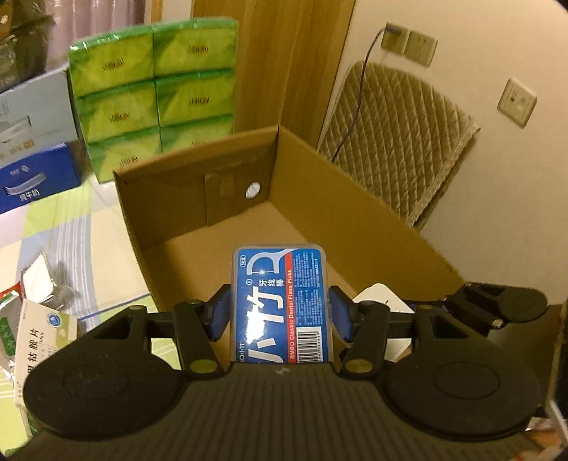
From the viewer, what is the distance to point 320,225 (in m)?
0.334

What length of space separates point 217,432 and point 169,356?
0.783 feet

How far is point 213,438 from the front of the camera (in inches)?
1.46

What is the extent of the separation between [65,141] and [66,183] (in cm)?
8.0

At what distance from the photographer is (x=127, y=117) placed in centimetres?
33.3

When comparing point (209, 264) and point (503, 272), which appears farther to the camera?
point (503, 272)

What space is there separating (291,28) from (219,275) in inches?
25.97

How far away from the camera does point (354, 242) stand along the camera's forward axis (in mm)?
295

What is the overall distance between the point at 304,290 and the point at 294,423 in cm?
9.3

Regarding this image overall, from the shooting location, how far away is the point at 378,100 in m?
0.638

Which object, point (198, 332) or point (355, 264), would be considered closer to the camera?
point (198, 332)

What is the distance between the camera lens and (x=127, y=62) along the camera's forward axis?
0.275 metres

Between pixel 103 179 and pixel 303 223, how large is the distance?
0.347 meters

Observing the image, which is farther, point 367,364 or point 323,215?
point 323,215

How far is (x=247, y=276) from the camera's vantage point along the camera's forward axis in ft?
0.451

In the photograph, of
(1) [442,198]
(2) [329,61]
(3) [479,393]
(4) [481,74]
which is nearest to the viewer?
(3) [479,393]

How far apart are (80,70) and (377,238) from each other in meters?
0.447

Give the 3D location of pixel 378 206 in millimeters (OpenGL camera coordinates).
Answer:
(95, 20, -246)

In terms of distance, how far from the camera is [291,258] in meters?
0.144

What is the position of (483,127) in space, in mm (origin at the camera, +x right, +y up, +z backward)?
(489, 242, -471)

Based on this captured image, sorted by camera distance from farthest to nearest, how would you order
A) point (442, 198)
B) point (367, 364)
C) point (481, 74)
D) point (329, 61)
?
point (329, 61)
point (442, 198)
point (481, 74)
point (367, 364)

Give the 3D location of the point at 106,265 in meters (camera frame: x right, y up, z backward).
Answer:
(-0.227, -0.050, -0.287)

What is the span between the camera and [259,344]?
0.392 ft
